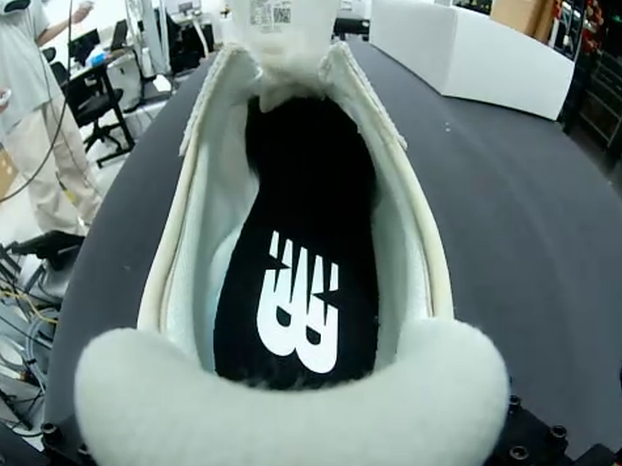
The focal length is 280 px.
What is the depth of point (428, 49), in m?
0.31
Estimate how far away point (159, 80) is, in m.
1.41
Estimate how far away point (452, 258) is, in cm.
15.6
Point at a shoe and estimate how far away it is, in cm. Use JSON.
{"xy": [307, 207], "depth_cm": 12.7}
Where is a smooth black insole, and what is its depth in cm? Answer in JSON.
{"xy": [295, 325], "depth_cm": 9.5}
